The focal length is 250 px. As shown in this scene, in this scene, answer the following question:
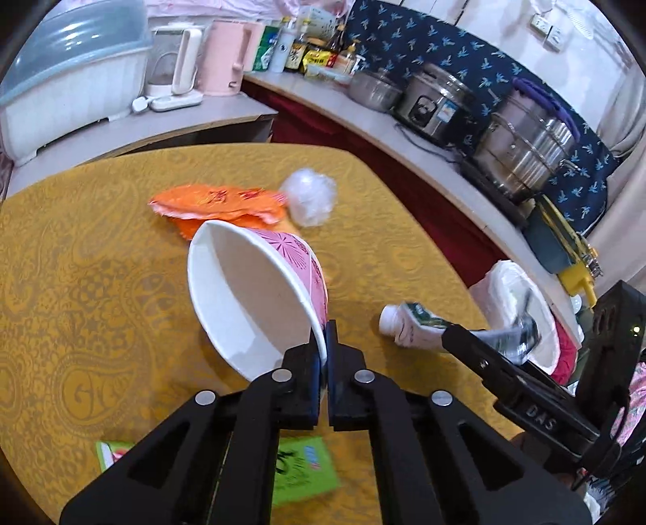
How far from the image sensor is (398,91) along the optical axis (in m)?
0.675

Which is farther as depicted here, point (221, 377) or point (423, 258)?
point (423, 258)

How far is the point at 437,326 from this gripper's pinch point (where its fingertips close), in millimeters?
91

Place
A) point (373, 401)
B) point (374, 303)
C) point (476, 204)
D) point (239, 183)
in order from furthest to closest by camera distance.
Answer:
point (476, 204), point (239, 183), point (374, 303), point (373, 401)

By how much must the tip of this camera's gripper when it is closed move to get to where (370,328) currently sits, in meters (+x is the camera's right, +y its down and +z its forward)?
(0.044, 0.028, 0.097)

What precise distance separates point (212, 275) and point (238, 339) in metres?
0.040

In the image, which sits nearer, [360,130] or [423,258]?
[423,258]

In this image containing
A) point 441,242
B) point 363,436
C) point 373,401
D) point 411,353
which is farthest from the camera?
point 441,242

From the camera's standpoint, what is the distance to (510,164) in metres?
0.505

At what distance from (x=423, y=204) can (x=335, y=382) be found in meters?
0.615

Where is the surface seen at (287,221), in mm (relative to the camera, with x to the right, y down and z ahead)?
(-39, -44, 263)

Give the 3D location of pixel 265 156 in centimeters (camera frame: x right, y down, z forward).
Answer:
(-9.0, -16.1, 34.8)

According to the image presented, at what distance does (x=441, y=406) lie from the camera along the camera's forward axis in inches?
2.40

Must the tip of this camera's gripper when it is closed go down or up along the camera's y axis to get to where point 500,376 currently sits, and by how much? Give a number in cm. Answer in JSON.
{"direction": "down", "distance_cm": 2.7}

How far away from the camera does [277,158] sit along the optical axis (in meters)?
0.356

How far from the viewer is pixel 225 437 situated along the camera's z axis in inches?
2.43

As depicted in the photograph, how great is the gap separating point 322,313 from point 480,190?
28.23 inches

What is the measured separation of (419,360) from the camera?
22.2 cm

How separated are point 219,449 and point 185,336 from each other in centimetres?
13.0

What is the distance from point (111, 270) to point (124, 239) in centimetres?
3.8

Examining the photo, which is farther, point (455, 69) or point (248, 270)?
point (455, 69)

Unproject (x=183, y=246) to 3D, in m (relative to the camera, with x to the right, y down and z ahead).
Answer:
(-0.133, -0.014, 0.208)

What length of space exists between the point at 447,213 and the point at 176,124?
64.9 cm

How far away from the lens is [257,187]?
0.297 m

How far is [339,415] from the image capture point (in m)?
0.065

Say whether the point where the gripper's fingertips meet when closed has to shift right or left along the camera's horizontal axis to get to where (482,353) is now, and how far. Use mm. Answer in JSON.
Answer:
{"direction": "right", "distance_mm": 94}

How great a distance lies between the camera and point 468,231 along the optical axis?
1.750ft
